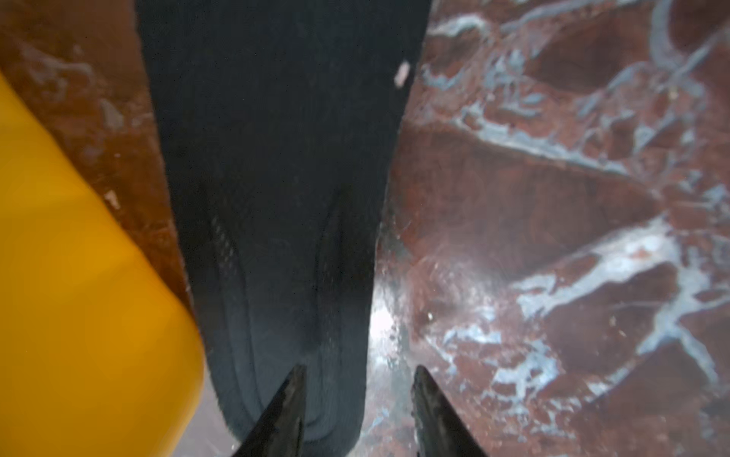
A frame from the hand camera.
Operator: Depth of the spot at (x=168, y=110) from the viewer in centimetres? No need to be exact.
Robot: 8
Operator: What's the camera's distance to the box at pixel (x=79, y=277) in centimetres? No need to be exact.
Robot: 7
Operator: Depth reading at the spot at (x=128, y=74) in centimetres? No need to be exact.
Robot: 8
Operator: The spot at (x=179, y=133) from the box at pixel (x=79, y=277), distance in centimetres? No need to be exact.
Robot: 5
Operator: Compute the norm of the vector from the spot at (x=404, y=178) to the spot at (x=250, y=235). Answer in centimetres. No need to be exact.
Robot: 6
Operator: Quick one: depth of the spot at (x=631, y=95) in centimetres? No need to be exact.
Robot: 7
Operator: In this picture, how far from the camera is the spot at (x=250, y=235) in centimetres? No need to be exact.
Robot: 9
